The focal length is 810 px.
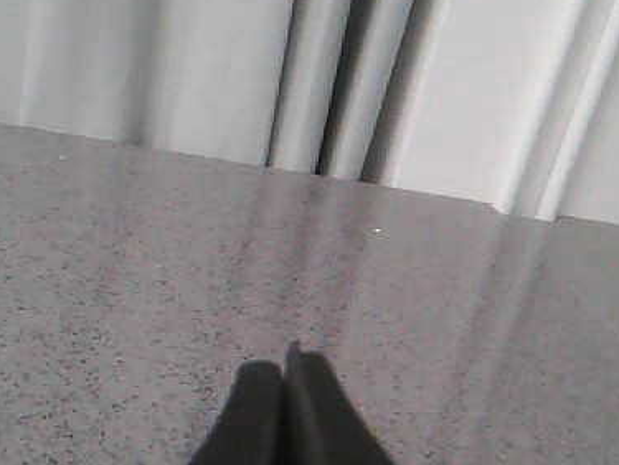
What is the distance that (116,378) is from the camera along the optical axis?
0.426 metres

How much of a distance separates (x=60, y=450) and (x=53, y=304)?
13.1 cm

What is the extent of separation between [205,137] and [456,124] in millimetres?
249

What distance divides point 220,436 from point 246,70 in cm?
68.6

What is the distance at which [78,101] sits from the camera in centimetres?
74.8

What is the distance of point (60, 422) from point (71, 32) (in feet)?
1.447

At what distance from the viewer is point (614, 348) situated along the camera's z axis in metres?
0.602

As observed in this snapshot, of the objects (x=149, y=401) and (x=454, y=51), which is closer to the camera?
(x=149, y=401)

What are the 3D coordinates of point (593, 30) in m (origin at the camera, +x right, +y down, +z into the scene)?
(0.269, -0.192, 0.769)

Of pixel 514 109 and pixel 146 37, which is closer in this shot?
pixel 146 37

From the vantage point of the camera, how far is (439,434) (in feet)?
1.481

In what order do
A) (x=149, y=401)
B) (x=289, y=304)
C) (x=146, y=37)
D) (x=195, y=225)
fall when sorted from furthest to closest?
(x=146, y=37), (x=195, y=225), (x=289, y=304), (x=149, y=401)

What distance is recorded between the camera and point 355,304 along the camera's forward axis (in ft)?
1.871

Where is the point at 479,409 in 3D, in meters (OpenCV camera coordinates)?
(0.100, 0.104, 0.484)

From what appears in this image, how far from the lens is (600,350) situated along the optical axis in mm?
593

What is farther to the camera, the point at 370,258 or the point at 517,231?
the point at 517,231

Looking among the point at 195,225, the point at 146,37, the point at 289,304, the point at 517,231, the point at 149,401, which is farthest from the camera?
the point at 517,231

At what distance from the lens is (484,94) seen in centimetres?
79.2

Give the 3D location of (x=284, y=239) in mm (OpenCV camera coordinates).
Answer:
(-20, 6, 643)

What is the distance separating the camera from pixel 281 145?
2.617ft

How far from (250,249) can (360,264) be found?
8.9 centimetres

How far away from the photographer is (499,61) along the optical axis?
777 millimetres

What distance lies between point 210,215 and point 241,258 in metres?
0.076
